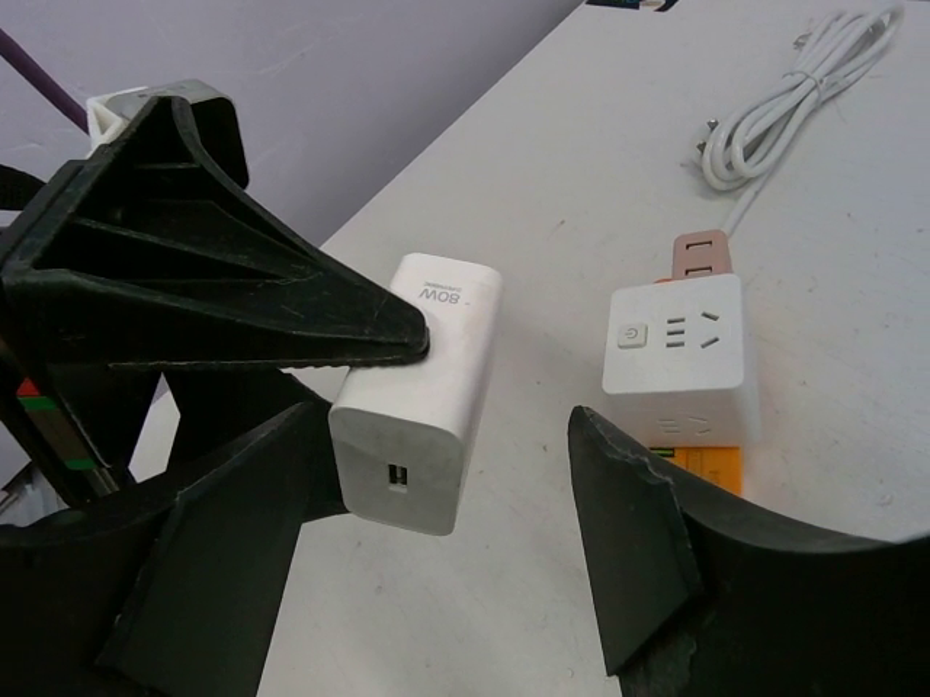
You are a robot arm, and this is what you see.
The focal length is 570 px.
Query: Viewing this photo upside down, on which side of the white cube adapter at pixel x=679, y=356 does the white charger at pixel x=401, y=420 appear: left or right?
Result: right
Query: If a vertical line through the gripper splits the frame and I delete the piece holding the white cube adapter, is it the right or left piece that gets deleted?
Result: right
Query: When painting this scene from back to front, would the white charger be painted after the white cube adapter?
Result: yes
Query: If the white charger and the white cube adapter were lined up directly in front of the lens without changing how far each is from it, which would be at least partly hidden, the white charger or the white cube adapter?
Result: the white cube adapter
